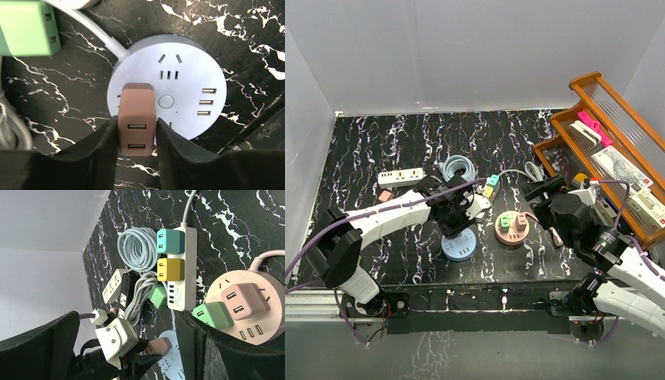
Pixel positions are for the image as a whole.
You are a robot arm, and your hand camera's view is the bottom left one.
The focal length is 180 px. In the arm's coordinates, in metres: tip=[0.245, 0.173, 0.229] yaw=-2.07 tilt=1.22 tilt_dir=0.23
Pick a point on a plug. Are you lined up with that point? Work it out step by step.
Plug: pixel (160, 344)
Spot straight below the gripper: (229, 302)
Offset right in the image ≈ -0.151 m
Offset up in the image ≈ -0.107 m
Image right, in the arm's axes = (cos(yaw), sin(yaw)) = (cos(-2.07), sin(-2.07)) = (-0.479, -0.878)
Image up, in the arm's axes = (-sin(yaw), cos(yaw)) = (0.878, -0.479)
Move = offset right × image right + offset up × image up = -0.151 × (-0.479, -0.878) + (-0.107) × (0.878, -0.479) = (-0.022, 0.184) m
New position = tip + move = (0.245, 0.173) + (-0.022, 0.184) = (0.223, 0.357) m
Length of the move = √((-0.022)² + 0.184²) = 0.185 m
Lined up (within 0.02 m)? 0.185 ≥ 0.02, so no
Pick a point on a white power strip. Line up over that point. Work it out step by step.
White power strip: pixel (189, 264)
Spot straight below the gripper: (229, 302)
Offset right in the image ≈ -0.116 m
Offset up in the image ≈ 0.052 m
Image right, in the arm's axes = (cos(yaw), sin(yaw)) = (cos(-2.07), sin(-2.07)) = (-0.479, -0.878)
Image up, in the arm's axes = (-sin(yaw), cos(yaw)) = (0.878, -0.479)
Move = offset right × image right + offset up × image up = -0.116 × (-0.479, -0.878) + 0.052 × (0.878, -0.479) = (0.101, 0.077) m
New position = tip + move = (0.245, 0.173) + (0.101, 0.077) = (0.346, 0.250) m
Length of the move = √(0.101² + 0.077²) = 0.127 m
Lined up before the move (within 0.02 m)? 0.127 ≥ 0.02, so no
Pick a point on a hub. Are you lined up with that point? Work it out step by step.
Hub: pixel (174, 368)
Spot straight below the gripper: (229, 302)
Offset right in the image ≈ -0.138 m
Offset up in the image ≈ -0.157 m
Image right, in the arm's axes = (cos(yaw), sin(yaw)) = (cos(-2.07), sin(-2.07)) = (-0.479, -0.878)
Image up, in the arm's axes = (-sin(yaw), cos(yaw)) = (0.878, -0.479)
Move = offset right × image right + offset up × image up = -0.138 × (-0.479, -0.878) + (-0.157) × (0.878, -0.479) = (-0.072, 0.196) m
New position = tip + move = (0.245, 0.173) + (-0.072, 0.196) = (0.173, 0.369) m
Length of the move = √((-0.072)² + 0.196²) = 0.209 m
Lined up (within 0.02 m)? 0.209 ≥ 0.02, so no
